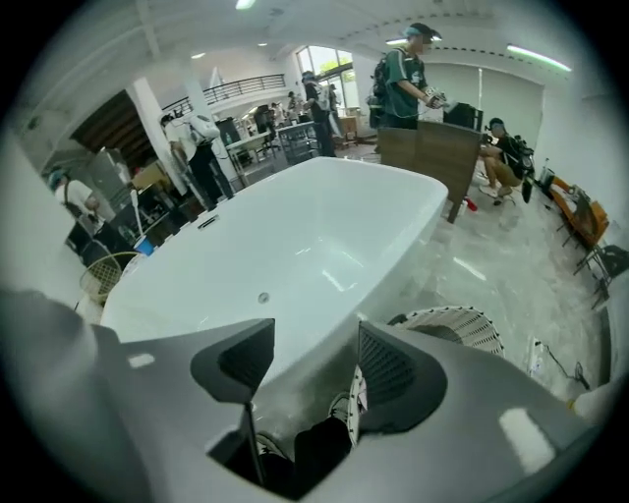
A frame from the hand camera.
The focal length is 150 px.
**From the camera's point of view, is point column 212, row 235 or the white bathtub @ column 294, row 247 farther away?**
The white bathtub @ column 294, row 247

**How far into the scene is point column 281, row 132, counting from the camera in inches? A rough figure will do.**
95 inches

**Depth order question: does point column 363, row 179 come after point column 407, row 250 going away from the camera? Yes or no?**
Yes

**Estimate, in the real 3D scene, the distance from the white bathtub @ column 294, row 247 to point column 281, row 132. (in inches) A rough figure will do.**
110 inches

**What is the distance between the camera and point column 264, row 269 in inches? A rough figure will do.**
30 inches

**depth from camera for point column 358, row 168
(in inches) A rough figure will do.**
24 inches

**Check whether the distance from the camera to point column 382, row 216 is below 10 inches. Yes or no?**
No

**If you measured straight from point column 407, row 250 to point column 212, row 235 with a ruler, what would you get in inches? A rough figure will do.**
29 inches

